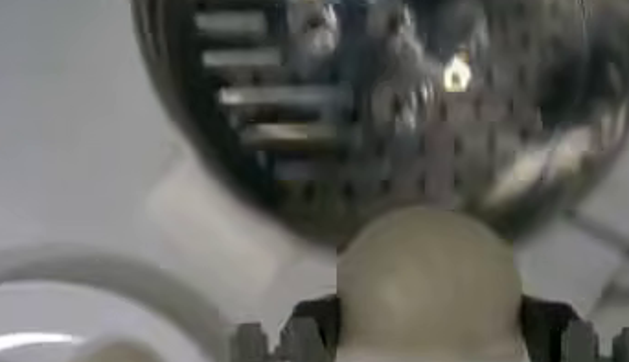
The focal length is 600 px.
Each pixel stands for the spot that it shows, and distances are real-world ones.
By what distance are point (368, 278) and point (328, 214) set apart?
0.175m

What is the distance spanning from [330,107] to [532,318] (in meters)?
0.215

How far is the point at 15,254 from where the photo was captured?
504mm

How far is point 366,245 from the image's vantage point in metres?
0.231

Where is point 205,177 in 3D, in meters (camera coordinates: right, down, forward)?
(-0.088, -0.003, 0.519)

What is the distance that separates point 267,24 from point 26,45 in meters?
0.224

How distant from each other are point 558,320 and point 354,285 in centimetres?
7.5

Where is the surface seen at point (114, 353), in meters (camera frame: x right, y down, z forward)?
(-0.156, 0.137, 0.508)

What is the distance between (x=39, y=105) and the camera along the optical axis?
50.3cm

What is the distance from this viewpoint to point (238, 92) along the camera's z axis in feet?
1.267

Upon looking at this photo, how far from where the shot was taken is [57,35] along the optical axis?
0.503 meters

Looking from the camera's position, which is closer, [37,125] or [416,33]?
[416,33]

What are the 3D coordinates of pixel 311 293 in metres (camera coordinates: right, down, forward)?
(-0.001, 0.097, 0.530)

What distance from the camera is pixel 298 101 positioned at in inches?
15.41

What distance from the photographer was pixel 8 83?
0.500 metres

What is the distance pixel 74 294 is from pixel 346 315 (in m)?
0.340

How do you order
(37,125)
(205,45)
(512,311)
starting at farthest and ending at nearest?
(37,125) → (205,45) → (512,311)

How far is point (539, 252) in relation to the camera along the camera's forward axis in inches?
21.87

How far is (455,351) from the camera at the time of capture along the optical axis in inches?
8.33

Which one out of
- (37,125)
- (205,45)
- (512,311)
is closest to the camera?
(512,311)

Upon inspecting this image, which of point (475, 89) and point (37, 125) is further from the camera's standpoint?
point (37, 125)

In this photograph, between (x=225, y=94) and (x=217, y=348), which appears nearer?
(x=225, y=94)

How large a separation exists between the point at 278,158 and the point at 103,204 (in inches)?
7.40
